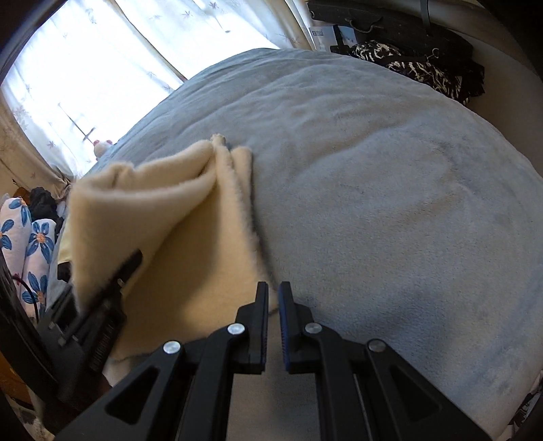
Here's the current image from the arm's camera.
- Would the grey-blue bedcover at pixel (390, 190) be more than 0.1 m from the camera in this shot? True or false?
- true
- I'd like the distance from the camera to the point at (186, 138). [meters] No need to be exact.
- approximately 0.41 m
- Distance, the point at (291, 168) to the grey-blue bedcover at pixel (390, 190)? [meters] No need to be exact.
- approximately 0.12 m
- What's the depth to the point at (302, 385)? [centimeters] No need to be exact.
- approximately 12 cm
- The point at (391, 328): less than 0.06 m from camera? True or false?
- false
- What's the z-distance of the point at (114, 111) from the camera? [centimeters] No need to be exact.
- approximately 84 cm
